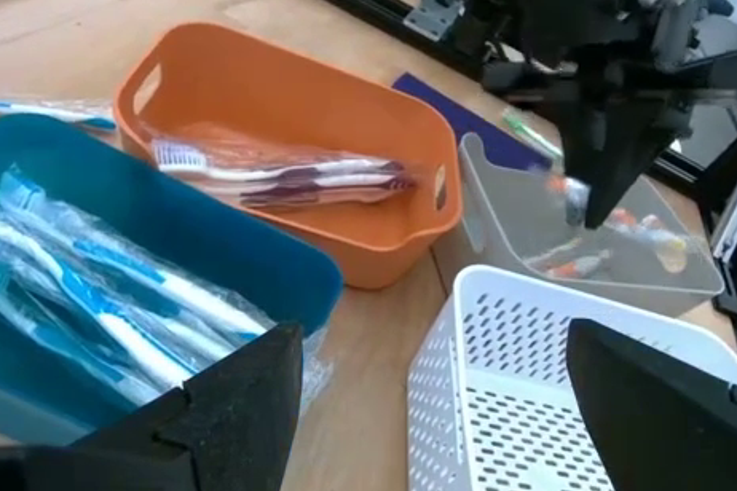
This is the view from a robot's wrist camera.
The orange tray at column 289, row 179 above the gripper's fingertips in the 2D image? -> yes
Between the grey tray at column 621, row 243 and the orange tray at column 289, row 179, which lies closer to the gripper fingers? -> orange tray
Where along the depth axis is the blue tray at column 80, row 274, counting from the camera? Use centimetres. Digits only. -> 21.3
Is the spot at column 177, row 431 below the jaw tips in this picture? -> yes
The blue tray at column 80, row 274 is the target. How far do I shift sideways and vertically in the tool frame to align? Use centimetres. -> left: 13.7; down: 2.8
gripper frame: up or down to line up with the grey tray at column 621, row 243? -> down
